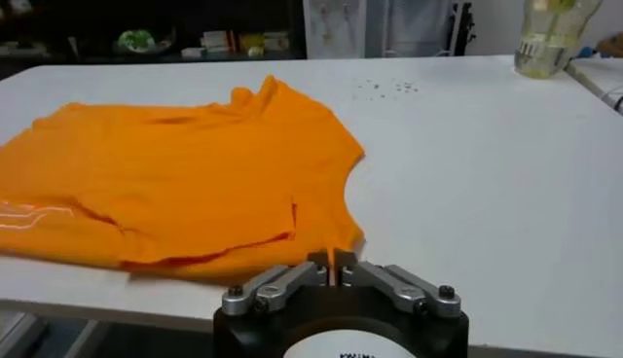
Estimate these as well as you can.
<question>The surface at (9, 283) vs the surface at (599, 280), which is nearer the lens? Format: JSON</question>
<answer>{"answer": "surface at (599, 280)"}</answer>
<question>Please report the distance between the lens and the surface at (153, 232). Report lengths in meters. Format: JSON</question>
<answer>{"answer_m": 0.318}</answer>
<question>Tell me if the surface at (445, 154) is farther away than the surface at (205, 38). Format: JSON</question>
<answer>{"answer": false}</answer>
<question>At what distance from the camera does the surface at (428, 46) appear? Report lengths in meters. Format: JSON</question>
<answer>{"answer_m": 1.842}</answer>
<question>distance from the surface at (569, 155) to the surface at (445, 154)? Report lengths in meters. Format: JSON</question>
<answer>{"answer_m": 0.144}</answer>
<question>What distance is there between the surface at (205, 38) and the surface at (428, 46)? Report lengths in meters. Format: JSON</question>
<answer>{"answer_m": 1.293}</answer>
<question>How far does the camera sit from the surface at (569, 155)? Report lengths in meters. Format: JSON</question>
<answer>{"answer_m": 0.382}</answer>
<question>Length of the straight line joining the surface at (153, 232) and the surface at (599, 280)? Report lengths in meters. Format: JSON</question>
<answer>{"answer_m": 0.392}</answer>
